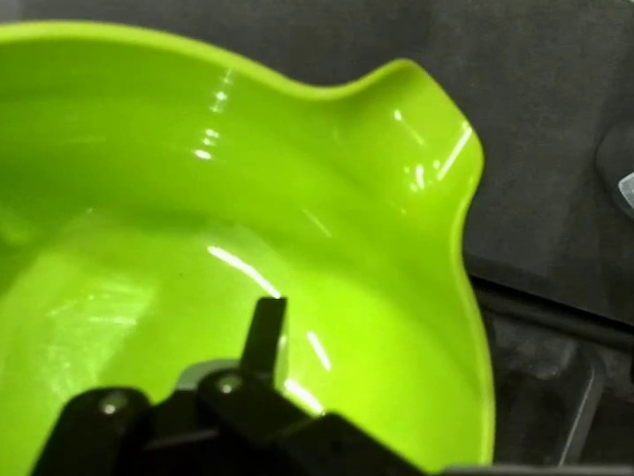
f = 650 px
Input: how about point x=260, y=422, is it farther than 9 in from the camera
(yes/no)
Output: No.
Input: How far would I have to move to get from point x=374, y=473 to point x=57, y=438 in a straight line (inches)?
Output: About 1.9 in.
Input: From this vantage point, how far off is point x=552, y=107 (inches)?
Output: About 14.7 in.
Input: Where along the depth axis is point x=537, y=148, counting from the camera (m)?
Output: About 0.374 m.
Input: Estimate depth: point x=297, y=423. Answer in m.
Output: About 0.098 m.
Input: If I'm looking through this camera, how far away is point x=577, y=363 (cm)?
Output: About 28.8 cm.
